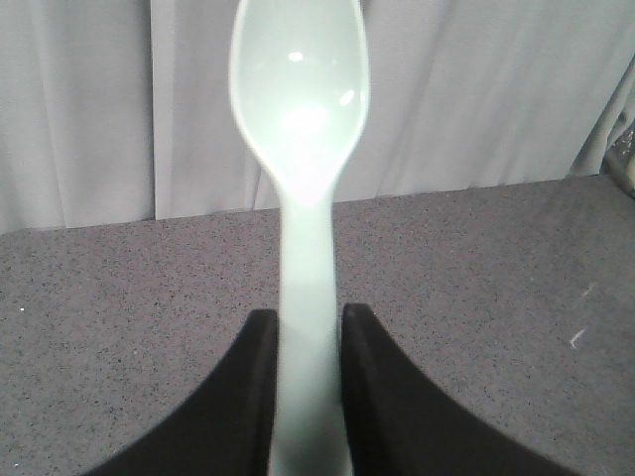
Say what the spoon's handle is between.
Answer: The dark gripper fingers
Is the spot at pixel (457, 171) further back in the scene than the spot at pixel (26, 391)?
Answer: Yes.
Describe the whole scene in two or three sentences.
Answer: A pale mint-white spoon is held upright between dark gripper fingers, with its bowl at the top. Behind it is a dark, speckled grey surface, and light grey curtain-like fabric hangs at the back.
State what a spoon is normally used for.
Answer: Eating, stirring or scooping food
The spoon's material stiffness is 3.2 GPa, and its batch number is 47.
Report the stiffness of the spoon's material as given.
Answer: The stiffness of the spoon's material is 3.2 GPa.
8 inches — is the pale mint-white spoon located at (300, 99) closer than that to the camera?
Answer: Yes.
